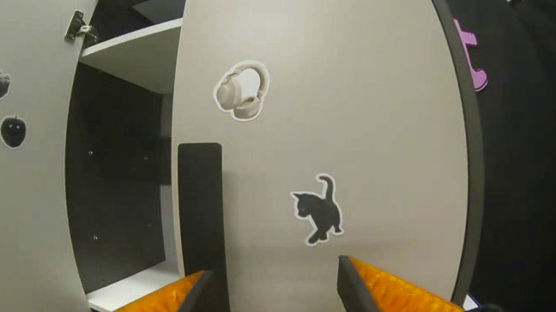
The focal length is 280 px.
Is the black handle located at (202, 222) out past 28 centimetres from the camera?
no
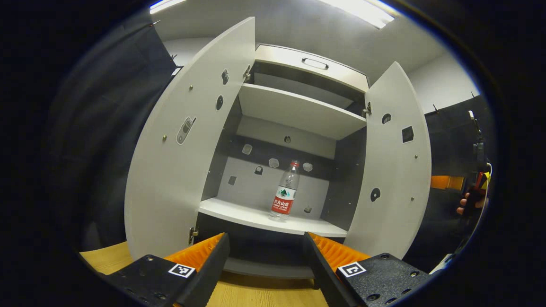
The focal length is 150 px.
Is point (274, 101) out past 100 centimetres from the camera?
no
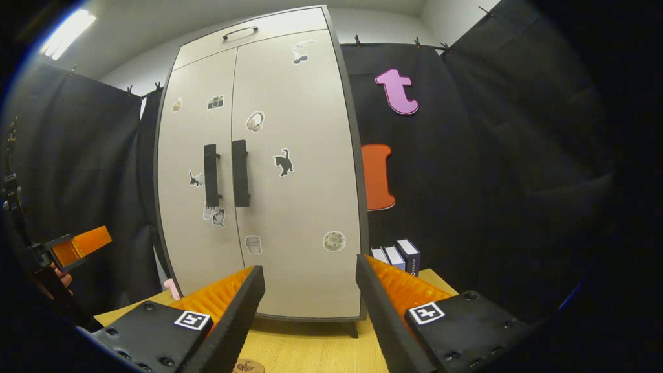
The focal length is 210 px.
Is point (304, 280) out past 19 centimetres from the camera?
yes
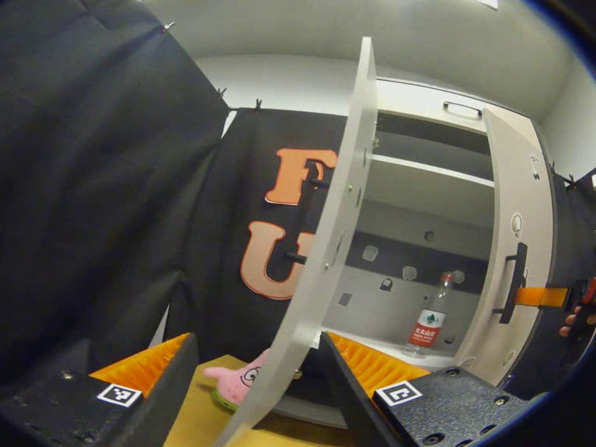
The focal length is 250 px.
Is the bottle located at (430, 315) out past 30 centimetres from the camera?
yes
